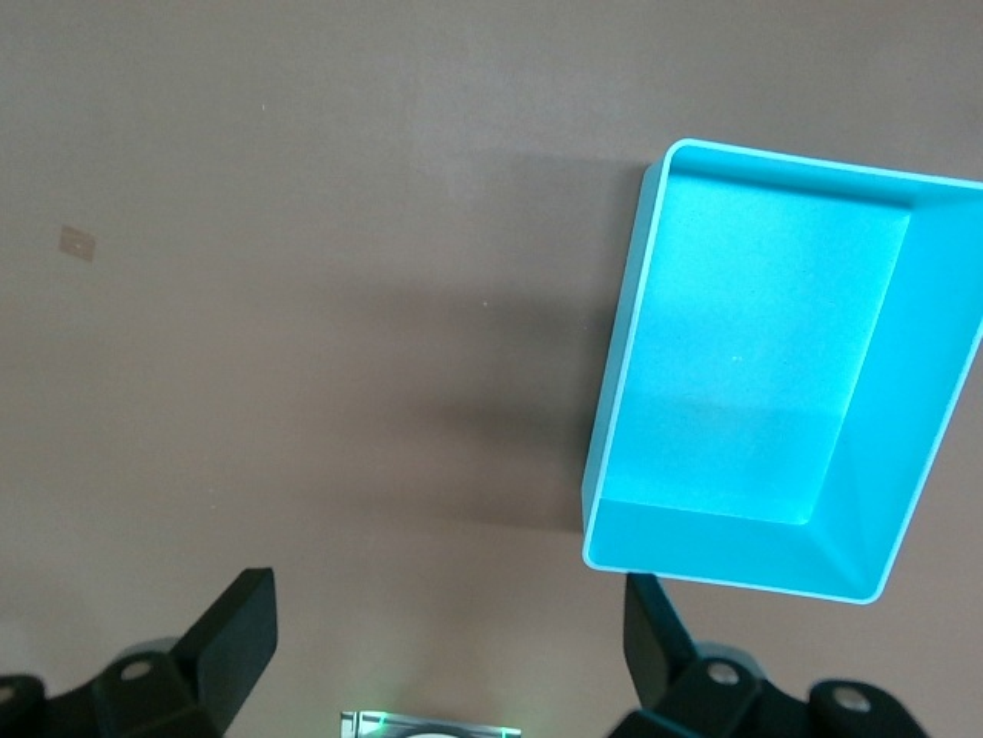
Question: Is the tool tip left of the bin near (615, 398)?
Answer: yes

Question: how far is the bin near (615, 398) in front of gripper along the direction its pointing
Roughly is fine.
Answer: 27 centimetres

